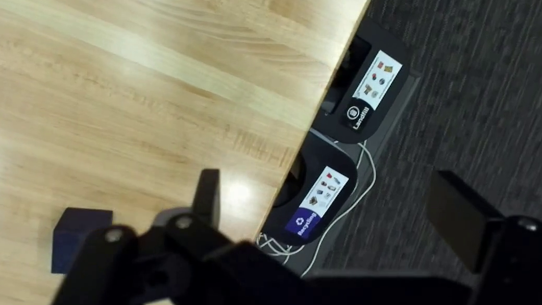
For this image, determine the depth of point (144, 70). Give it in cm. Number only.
38.7
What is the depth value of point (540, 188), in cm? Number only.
184.2
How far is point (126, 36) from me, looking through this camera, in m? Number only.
0.372
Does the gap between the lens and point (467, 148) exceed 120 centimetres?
yes
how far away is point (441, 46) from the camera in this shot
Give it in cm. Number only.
150.4
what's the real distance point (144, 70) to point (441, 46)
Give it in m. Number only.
1.409
